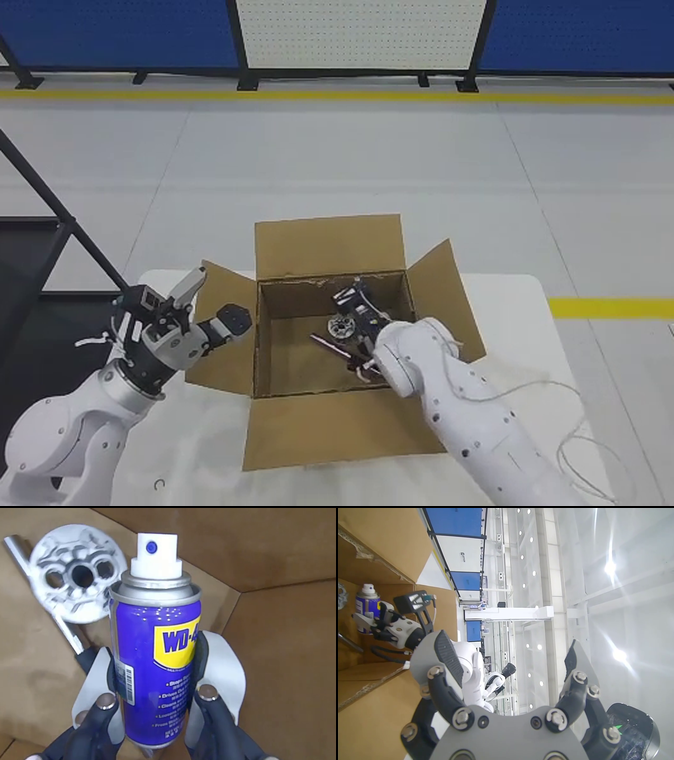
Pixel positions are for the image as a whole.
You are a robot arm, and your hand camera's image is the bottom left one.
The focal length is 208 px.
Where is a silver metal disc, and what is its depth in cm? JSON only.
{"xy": [75, 573], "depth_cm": 13.1}
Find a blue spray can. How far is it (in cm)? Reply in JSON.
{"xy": [155, 627], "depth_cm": 8.6}
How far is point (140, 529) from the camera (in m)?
0.164
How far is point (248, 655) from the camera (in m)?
0.159
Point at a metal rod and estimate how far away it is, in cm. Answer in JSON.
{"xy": [16, 552], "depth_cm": 15.2}
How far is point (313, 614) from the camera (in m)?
0.118
